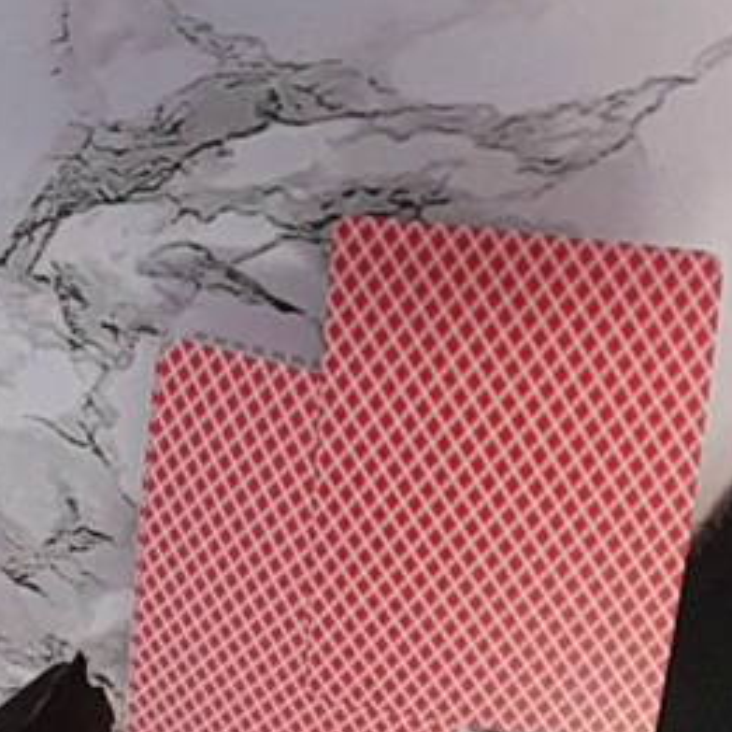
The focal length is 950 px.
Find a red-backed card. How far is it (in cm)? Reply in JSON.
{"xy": [517, 382], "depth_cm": 15.1}
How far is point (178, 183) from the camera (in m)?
0.175
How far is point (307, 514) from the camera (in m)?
0.156
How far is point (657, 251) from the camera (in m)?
0.148
